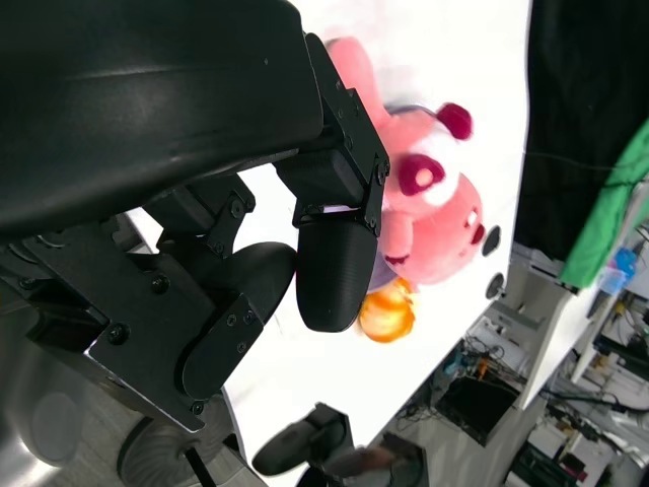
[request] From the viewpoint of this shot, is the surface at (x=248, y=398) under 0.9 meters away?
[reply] yes
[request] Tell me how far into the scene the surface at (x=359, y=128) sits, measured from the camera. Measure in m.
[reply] 0.126 meters.
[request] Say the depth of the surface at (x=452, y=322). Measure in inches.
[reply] Looks like 27.7 inches.
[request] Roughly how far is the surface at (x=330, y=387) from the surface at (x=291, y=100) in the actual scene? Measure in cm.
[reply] It's about 47.2 centimeters.
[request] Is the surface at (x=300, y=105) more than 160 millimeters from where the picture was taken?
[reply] no
